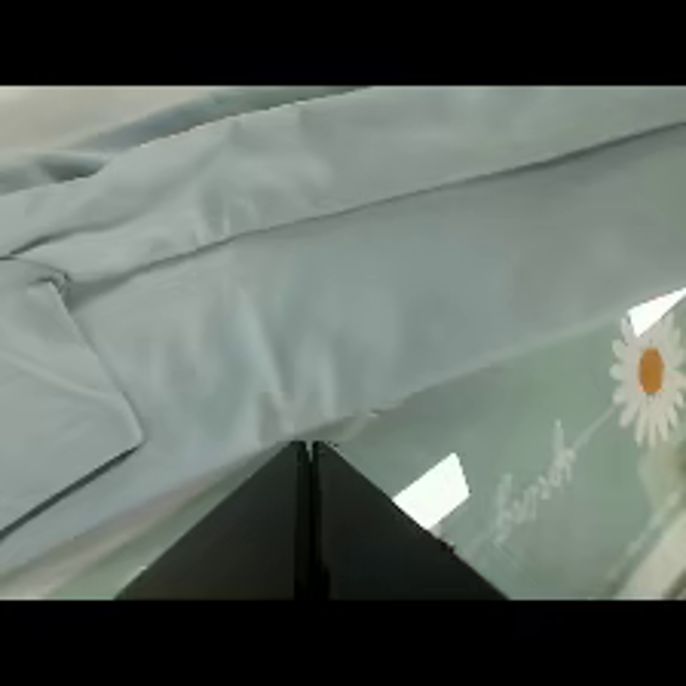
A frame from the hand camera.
Operator: Distance of the spot at (151, 139) from the lens?
A. 318 mm B. 149 mm
Robot: A.
Operator: I want to know how far the spot at (519, 274) is from the camera.
A. 858 mm B. 467 mm
Robot: B.
Operator: Depth check: which is nearer the camera, the spot at (41, 295) or the spot at (323, 338)?
A. the spot at (323, 338) B. the spot at (41, 295)
Robot: B.
Operator: Is the spot at (678, 442) more remote from the camera than the spot at (212, 485)?
A. Yes B. No
Robot: A.
